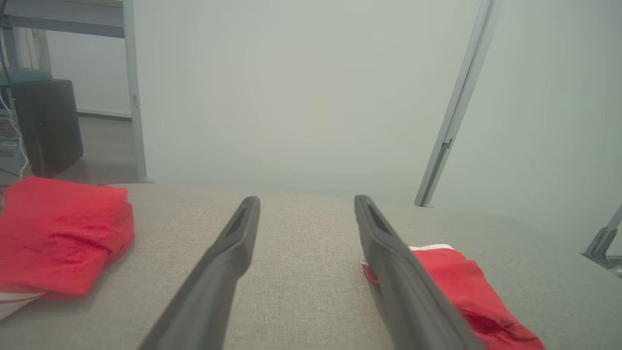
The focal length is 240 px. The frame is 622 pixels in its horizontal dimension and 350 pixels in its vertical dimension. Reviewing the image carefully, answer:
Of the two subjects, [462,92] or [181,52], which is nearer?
[181,52]

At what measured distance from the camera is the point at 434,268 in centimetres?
26.6

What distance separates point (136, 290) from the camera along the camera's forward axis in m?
0.243

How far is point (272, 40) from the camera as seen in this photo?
65.3 centimetres

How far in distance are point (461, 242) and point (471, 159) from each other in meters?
0.571

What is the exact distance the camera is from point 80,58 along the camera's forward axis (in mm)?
2200

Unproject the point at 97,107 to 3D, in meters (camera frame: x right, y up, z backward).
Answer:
(-2.202, 0.811, -2.409)

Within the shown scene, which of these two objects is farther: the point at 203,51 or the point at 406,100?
the point at 406,100

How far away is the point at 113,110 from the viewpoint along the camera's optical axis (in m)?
2.442

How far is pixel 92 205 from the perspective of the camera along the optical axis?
0.248m

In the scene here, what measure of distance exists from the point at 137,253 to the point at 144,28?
0.633m

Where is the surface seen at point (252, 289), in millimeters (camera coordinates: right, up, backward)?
(-63, -115, -265)

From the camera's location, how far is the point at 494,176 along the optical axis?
896 millimetres

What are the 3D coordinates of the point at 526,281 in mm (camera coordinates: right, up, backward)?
(327, -146, -347)

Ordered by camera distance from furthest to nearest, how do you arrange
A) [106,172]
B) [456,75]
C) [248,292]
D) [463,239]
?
[106,172]
[456,75]
[463,239]
[248,292]

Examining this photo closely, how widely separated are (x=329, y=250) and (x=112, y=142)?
2244 millimetres

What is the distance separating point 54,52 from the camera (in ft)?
6.769

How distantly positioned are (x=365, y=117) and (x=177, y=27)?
583 millimetres

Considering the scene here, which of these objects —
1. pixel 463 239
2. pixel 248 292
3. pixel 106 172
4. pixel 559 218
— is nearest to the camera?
pixel 248 292

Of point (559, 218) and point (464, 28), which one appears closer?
point (464, 28)

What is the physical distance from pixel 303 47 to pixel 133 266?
25.59 inches

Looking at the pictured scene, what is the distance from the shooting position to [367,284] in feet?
0.970

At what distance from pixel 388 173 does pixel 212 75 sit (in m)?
0.639
